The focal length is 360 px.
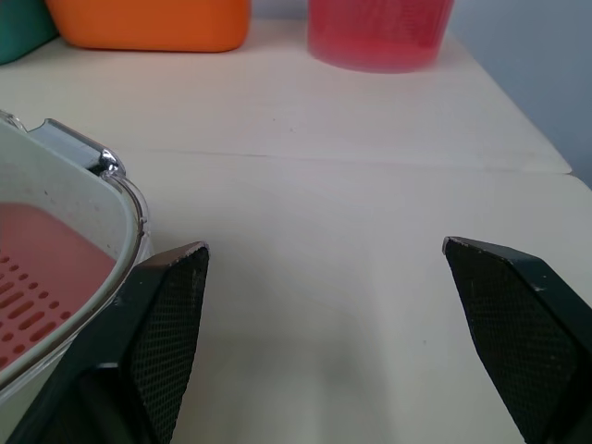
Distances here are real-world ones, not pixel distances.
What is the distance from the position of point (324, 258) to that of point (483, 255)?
101mm

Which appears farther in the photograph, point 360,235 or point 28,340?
point 360,235

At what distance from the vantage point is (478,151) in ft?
0.86

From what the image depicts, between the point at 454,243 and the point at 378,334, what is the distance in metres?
0.07

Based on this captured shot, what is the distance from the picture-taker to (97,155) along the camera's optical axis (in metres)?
0.12

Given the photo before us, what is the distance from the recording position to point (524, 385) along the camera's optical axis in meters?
0.07

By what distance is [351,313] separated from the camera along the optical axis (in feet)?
0.51

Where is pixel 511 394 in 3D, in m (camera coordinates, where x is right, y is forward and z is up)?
(0.043, 0.072, -0.035)

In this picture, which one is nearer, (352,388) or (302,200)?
(352,388)

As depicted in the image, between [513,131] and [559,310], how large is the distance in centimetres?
27.6

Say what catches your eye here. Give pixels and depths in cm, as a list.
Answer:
- basin [88,163]: 12.2 cm

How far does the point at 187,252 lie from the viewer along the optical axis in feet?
0.28

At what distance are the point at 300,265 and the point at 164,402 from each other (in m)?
0.11

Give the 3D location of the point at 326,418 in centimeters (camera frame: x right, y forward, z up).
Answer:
(1.0, 12.3, -6.7)

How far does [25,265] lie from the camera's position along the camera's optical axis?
0.494ft

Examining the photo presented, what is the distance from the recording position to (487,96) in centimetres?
34.3

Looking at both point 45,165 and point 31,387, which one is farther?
point 45,165

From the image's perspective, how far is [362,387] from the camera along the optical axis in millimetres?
132
